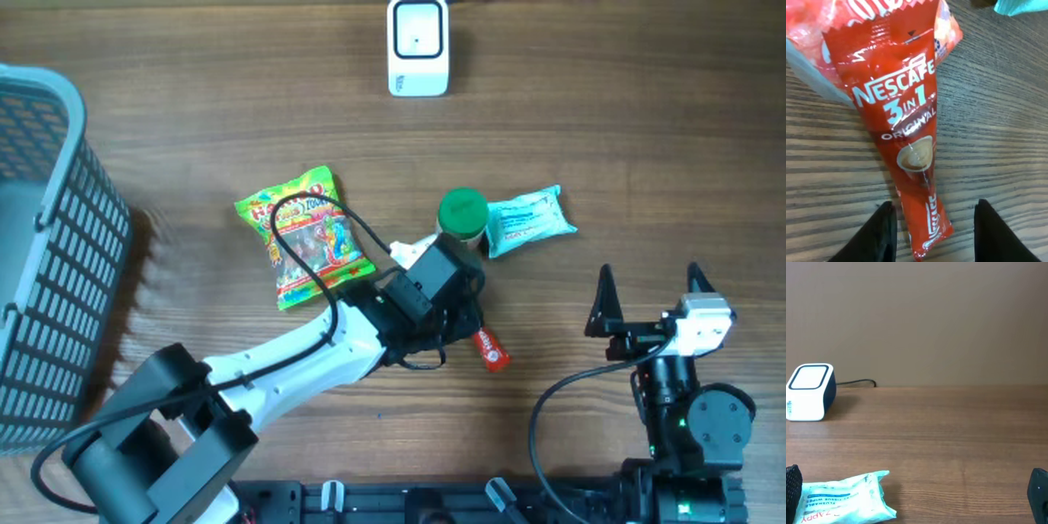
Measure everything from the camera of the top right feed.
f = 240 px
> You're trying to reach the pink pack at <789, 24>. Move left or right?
left
